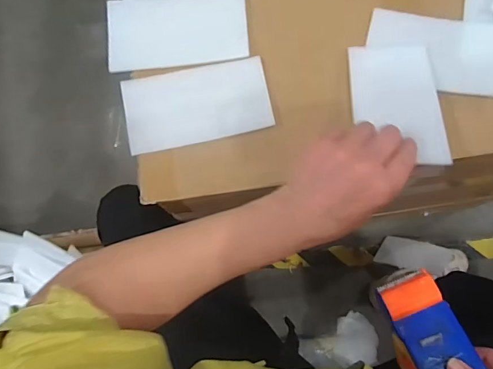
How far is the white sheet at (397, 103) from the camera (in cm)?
38.5
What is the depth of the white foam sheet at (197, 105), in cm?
40.8
